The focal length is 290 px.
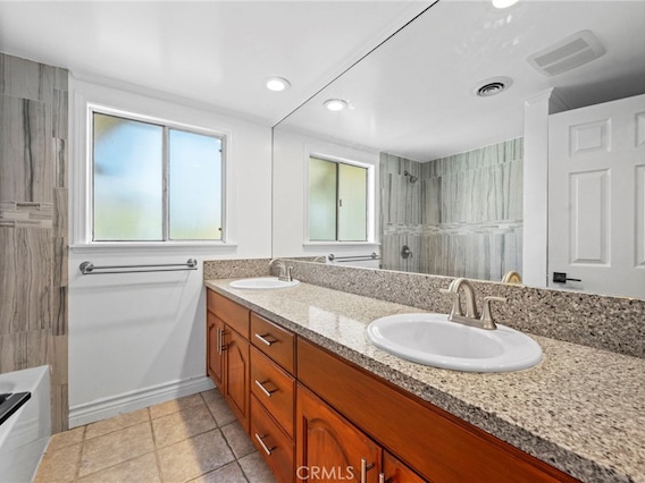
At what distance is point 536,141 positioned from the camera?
35.6 inches

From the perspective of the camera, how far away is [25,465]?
126 cm

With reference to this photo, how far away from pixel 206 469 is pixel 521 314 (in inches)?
62.4

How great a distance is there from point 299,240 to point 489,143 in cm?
148

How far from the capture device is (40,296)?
5.43ft

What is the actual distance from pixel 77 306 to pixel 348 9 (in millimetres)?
2165

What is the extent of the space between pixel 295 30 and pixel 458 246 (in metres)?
1.26

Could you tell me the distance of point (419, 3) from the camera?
48.6 inches

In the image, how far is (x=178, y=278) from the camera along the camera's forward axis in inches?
82.1

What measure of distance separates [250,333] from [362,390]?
2.67 ft

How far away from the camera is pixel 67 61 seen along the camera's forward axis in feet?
5.47

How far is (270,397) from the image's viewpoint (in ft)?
4.04

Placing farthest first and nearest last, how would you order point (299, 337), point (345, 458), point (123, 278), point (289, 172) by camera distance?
point (289, 172)
point (123, 278)
point (299, 337)
point (345, 458)

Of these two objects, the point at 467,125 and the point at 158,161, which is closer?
the point at 467,125

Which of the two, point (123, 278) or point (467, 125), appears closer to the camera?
point (467, 125)

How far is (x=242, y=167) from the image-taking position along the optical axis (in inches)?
91.6

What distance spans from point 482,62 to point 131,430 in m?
2.57

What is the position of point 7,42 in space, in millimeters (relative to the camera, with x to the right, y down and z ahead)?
(-1595, -1010, 1508)

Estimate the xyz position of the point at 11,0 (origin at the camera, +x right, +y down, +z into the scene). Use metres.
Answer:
(-1.30, -1.01, 1.25)

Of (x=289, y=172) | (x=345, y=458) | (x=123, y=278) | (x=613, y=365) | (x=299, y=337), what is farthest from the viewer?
(x=289, y=172)

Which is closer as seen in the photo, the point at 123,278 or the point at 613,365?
the point at 613,365

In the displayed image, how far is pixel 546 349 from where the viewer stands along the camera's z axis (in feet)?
2.54

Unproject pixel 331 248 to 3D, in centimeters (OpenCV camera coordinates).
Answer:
(6, 5, 198)
